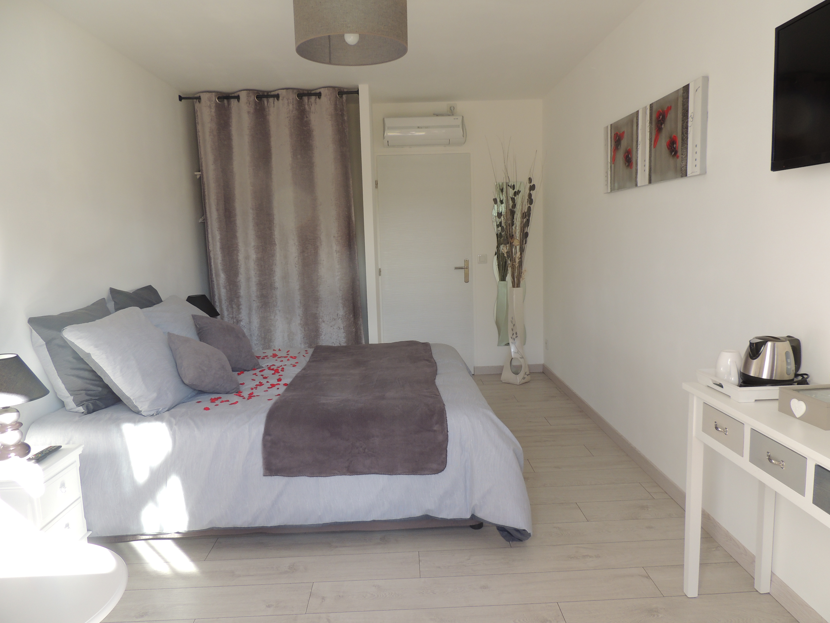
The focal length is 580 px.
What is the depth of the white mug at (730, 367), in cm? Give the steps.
Edge pixels: (732, 349), (732, 384)
True span ~ 11.6 cm
Apparent span = 384 - 349 = 35 px
Depth = focal length * true span / apparent span = 580 * 11.6 / 35 = 192.2 cm
